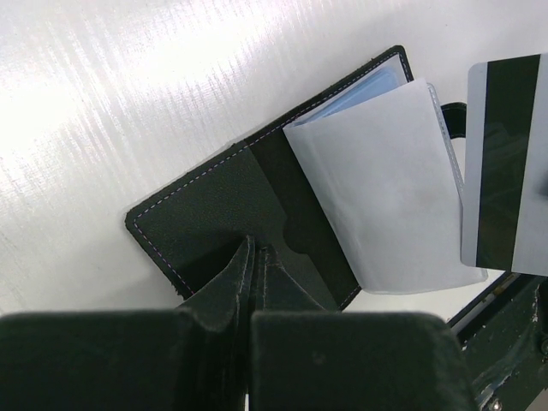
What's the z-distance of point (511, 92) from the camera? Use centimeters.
Looks like 10.4 centimeters.
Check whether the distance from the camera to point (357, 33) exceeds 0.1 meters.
yes
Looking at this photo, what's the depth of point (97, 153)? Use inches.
Its depth is about 4.8 inches.
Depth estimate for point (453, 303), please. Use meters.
Around 0.234 meters.
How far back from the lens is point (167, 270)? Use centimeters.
About 13.5 centimeters from the camera.
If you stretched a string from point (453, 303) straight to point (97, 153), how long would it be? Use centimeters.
Looks like 23.7 centimeters.
